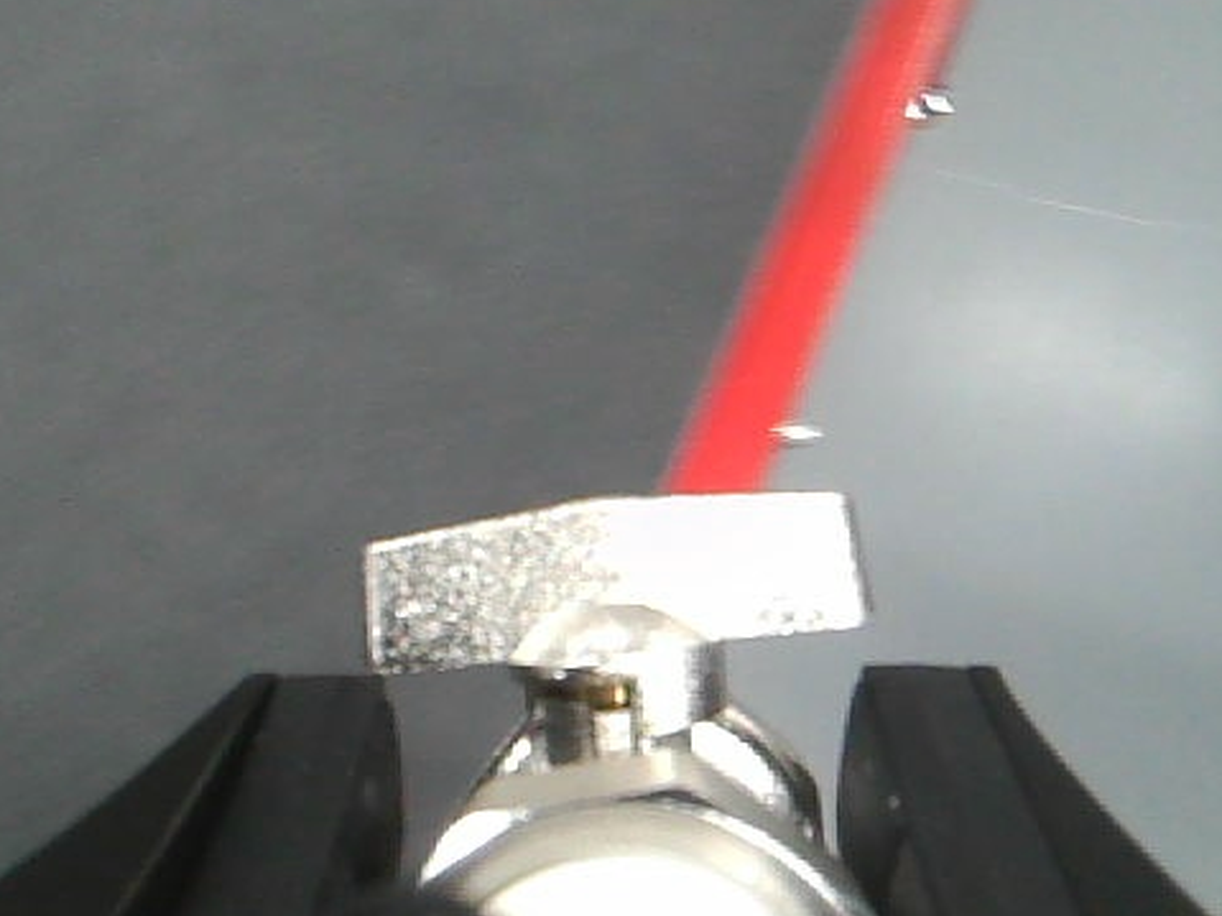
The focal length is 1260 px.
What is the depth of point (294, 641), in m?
0.428
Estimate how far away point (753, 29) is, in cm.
59.7
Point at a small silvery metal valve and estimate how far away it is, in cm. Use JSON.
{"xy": [628, 835], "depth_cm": 9.5}
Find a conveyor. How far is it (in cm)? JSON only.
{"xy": [200, 223], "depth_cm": 52.8}
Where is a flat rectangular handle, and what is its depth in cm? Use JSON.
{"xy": [618, 577], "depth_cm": 13.8}
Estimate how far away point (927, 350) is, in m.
1.295
